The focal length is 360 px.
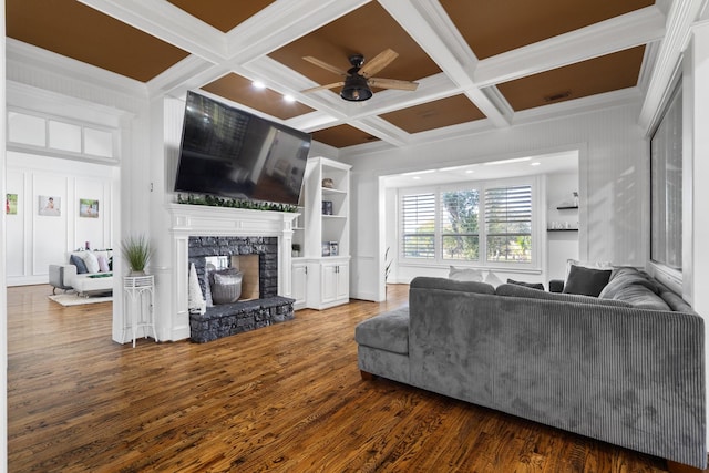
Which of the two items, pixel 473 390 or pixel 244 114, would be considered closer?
pixel 473 390

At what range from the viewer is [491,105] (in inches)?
166

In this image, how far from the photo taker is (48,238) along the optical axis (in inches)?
336

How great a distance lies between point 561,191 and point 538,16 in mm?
5204

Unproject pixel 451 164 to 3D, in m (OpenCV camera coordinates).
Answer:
(1.50, -1.11, 5.55)

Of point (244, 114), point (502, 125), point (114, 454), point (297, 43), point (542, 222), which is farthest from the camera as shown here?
point (542, 222)

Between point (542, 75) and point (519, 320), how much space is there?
2.81m

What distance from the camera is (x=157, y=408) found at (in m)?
2.44

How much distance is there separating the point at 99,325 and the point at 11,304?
2757mm

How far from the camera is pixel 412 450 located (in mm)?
1971

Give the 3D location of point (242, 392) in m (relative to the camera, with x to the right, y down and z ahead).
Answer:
(-0.84, 1.17, 2.68)

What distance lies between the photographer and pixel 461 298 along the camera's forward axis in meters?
2.38

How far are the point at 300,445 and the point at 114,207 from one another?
347 cm

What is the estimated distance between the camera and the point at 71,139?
3.63 metres

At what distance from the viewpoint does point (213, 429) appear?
7.14 feet

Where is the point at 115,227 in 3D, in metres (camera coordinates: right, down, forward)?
(-2.68, -0.10, 4.03)

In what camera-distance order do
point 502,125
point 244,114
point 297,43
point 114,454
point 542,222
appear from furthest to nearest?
1. point 542,222
2. point 502,125
3. point 244,114
4. point 297,43
5. point 114,454

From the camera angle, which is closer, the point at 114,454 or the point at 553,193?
the point at 114,454

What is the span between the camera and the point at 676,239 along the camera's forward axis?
8.89 feet

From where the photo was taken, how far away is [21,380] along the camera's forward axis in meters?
2.90

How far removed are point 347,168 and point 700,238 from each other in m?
4.88

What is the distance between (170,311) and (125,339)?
1.79 ft

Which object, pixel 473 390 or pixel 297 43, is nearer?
pixel 473 390
